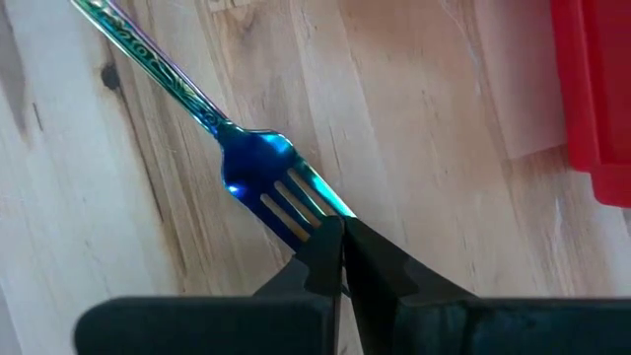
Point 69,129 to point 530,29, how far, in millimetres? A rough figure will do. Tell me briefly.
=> The distance is about 170mm.
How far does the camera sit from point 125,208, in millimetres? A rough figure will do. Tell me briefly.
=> The depth is 106mm.
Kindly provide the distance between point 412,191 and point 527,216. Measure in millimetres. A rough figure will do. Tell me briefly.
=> Somewhere around 47mm.
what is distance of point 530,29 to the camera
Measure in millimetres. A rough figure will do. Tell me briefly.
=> Maybe 122mm.
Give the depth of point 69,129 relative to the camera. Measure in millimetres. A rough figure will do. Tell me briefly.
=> I'd estimate 104mm.
